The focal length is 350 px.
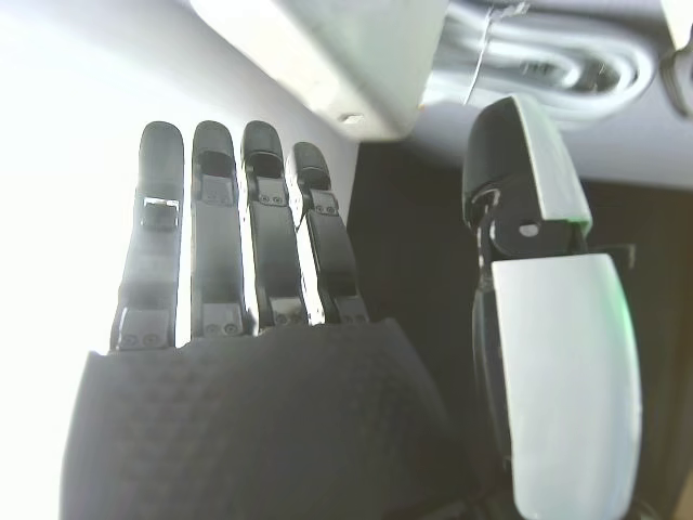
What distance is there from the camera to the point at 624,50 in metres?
0.184

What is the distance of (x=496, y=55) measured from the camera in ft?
0.656

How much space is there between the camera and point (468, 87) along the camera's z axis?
21.4 cm

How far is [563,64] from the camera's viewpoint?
195mm

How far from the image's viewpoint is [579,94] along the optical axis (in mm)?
211

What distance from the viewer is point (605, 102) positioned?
8.19 inches

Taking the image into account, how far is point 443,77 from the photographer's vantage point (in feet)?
0.691

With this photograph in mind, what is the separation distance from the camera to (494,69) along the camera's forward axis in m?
0.207

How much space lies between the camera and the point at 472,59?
202 mm
